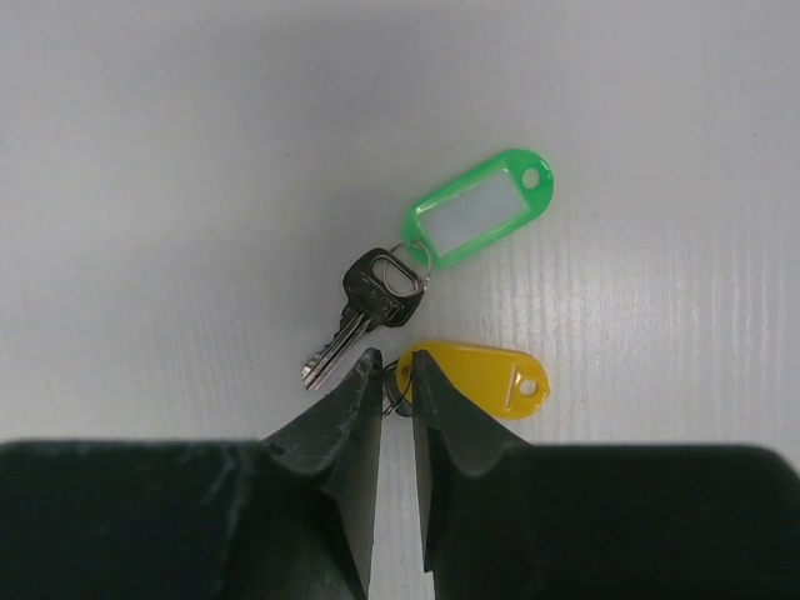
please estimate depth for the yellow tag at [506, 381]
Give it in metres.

About 0.156 metres.

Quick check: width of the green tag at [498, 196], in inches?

My estimate is 0.9 inches.

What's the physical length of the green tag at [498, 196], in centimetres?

Approximately 4.9 centimetres.

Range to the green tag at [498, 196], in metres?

I'd say 0.148 metres.

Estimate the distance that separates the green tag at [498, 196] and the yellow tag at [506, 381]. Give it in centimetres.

approx 5.8 centimetres

